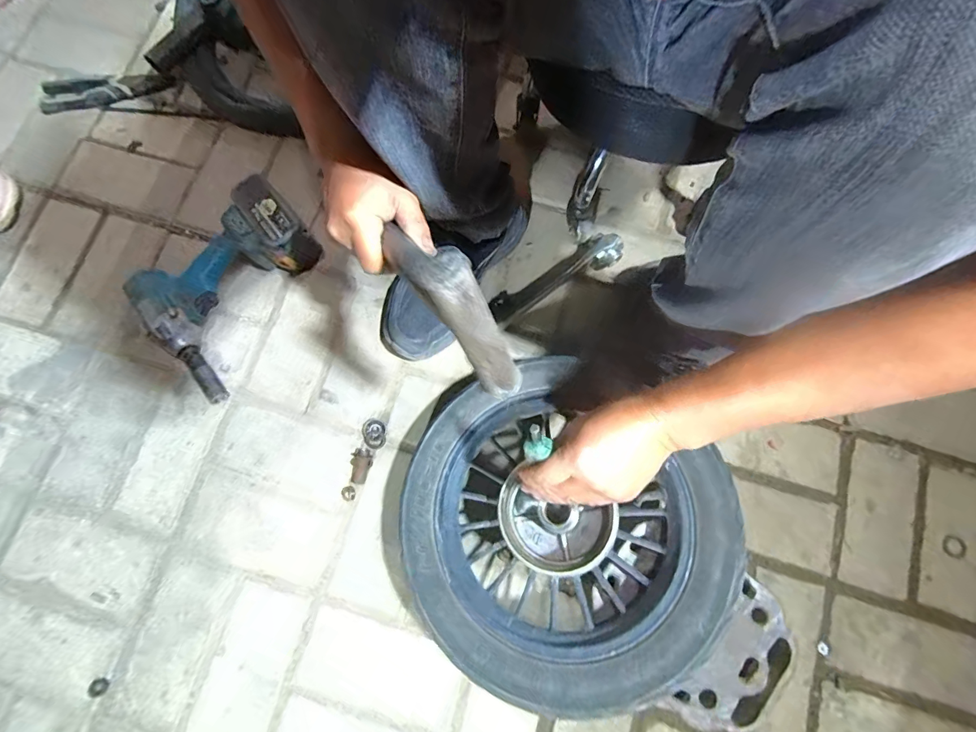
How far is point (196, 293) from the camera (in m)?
0.51
